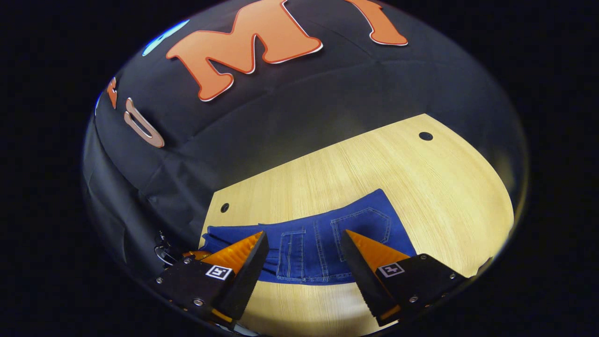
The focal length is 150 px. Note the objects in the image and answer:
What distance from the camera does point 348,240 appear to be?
12.8cm

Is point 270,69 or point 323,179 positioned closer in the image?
point 270,69

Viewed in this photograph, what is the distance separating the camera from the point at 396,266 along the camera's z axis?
0.208 ft

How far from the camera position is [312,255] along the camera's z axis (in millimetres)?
253

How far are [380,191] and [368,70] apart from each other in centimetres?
38.0

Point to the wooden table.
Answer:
(444, 187)

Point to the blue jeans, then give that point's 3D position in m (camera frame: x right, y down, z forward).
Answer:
(323, 233), at (0.048, 0.145, 0.285)

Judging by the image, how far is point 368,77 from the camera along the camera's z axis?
31.6cm

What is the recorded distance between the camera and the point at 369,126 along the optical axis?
0.475m

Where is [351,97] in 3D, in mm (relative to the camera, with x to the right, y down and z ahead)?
(153, -255, 374)

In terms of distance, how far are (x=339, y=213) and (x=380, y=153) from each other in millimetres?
262

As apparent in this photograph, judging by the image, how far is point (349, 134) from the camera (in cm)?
50.0

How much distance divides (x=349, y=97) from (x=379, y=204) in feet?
1.134

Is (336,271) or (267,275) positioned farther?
(267,275)

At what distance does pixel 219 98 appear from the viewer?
321 mm

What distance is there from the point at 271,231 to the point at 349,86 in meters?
0.499

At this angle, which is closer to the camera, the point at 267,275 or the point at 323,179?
the point at 267,275

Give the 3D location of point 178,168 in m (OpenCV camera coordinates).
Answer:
(-0.553, -0.019, 0.510)

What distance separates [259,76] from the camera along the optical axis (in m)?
0.295
